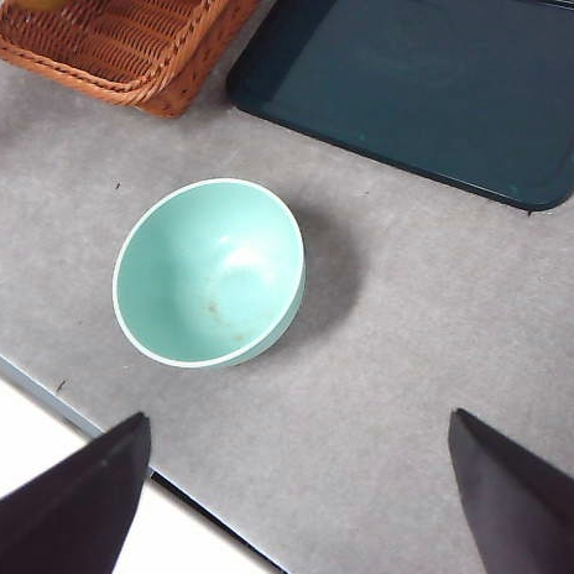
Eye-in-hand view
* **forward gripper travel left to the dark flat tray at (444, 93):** 30.6 centimetres
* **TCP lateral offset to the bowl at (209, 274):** left: 6.2 centimetres
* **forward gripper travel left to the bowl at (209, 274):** 25.8 centimetres
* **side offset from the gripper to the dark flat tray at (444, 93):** right: 10.0 centimetres
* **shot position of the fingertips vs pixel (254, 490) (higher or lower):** higher
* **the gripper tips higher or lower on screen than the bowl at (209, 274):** lower
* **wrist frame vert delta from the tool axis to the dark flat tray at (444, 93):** up: 6.2 centimetres
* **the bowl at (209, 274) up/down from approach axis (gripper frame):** down: 5.3 centimetres
